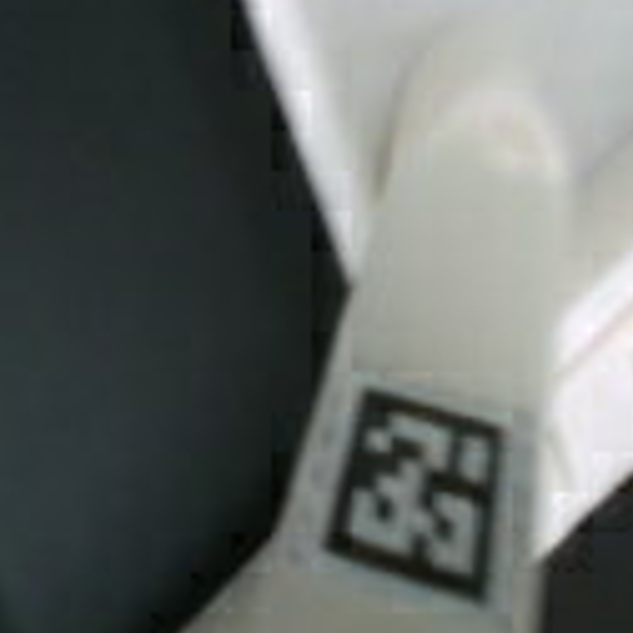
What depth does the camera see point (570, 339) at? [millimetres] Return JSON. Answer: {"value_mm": 165}
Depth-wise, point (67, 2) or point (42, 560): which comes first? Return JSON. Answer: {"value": "point (67, 2)"}
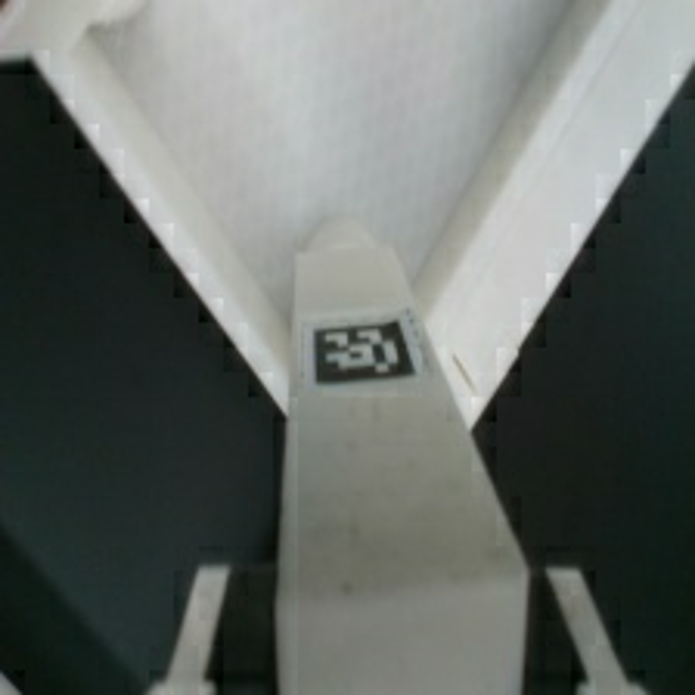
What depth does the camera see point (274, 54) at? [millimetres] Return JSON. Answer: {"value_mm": 169}
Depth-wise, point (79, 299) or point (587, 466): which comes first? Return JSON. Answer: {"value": "point (79, 299)"}
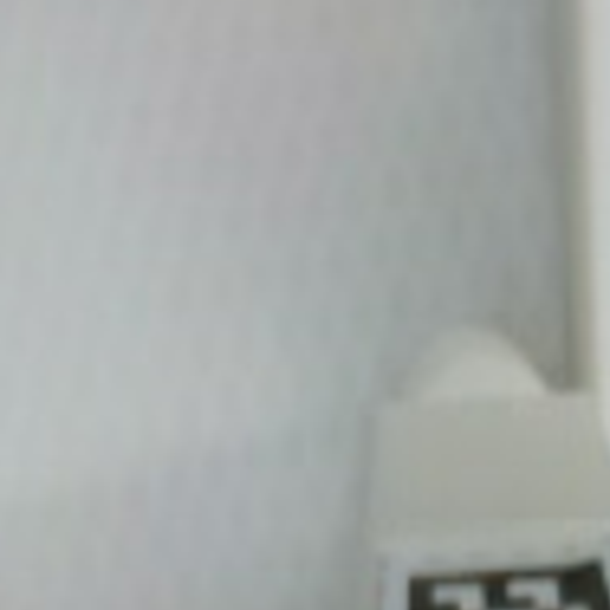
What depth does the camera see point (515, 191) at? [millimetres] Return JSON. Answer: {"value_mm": 175}
